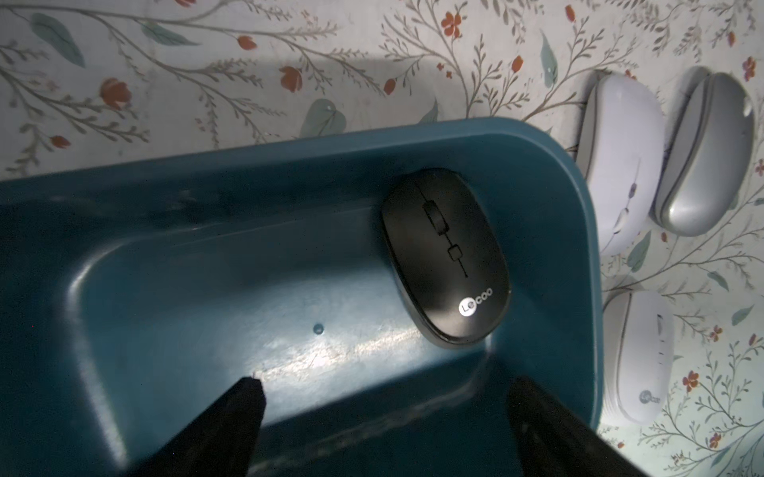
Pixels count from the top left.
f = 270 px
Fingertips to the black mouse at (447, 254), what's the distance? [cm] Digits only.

6.8

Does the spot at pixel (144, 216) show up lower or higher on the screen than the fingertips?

higher

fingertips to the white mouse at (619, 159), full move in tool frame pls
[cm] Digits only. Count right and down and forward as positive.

[14.3, -5.5, 10.0]

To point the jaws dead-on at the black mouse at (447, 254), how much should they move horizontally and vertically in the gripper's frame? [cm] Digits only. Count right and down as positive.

[3.4, -2.0]

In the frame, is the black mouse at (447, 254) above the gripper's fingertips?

yes

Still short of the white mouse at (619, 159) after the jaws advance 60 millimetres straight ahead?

yes

